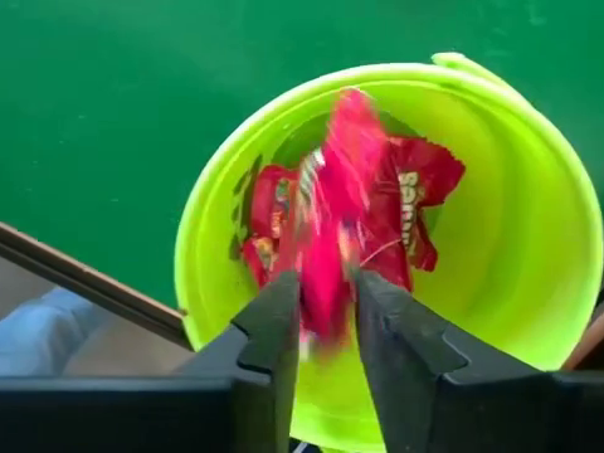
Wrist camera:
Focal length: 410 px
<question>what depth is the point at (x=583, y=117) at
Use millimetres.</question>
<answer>The camera is 230 millimetres from the point at (x=583, y=117).</answer>
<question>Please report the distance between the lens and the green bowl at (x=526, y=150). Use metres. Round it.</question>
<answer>I'd say 0.14 metres.</answer>
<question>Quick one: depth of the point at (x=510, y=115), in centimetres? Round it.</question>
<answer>About 12 centimetres.</answer>
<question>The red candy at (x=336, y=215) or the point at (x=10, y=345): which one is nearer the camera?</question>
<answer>The red candy at (x=336, y=215), by the look of it.</answer>
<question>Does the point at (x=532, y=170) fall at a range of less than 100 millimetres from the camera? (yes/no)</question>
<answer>No</answer>
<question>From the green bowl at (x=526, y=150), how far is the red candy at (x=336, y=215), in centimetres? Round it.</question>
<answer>Close to 8 centimetres.</answer>
